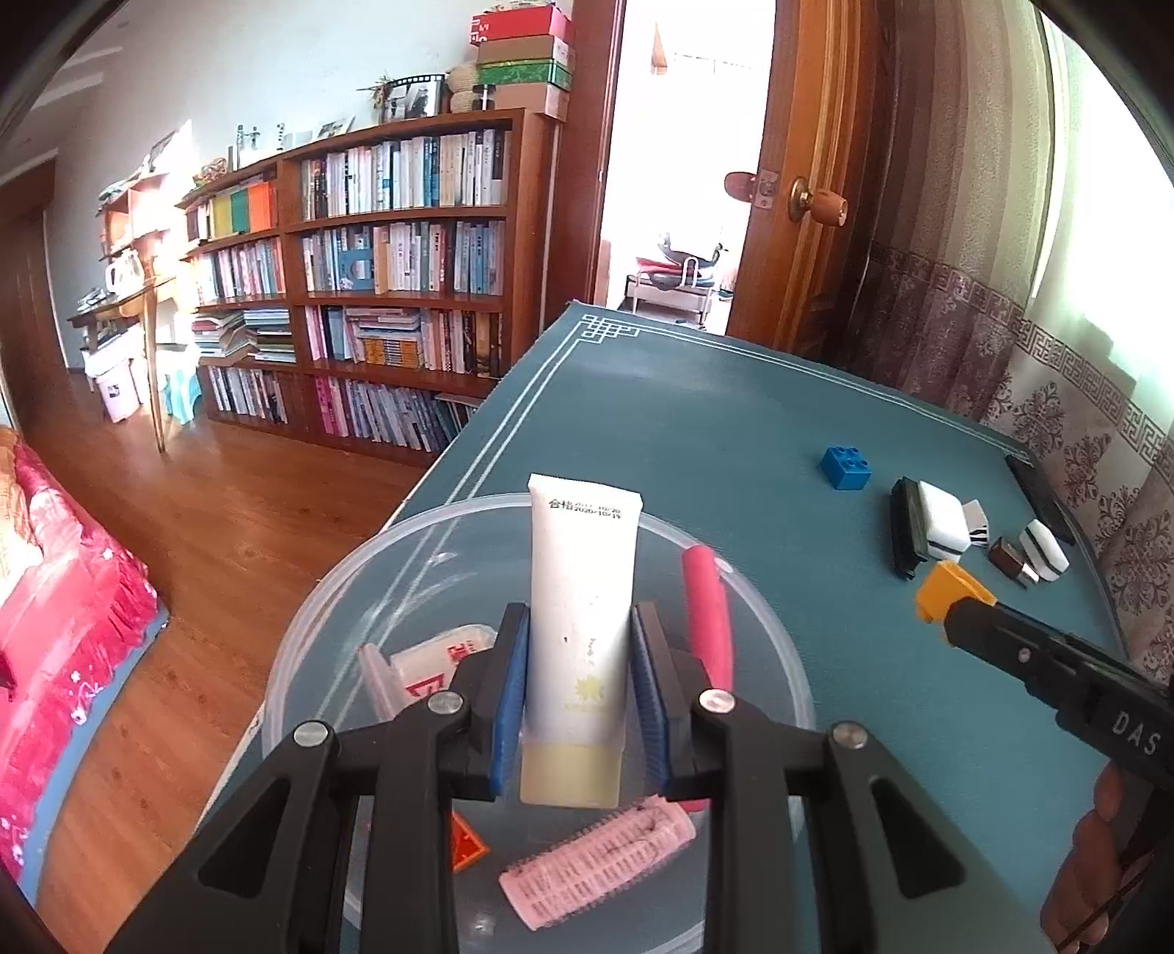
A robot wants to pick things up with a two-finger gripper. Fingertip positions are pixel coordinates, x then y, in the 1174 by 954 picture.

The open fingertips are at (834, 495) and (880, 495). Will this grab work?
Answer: No

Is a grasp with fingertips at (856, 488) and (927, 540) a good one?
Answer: No

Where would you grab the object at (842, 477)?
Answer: [[806, 451], [878, 499]]

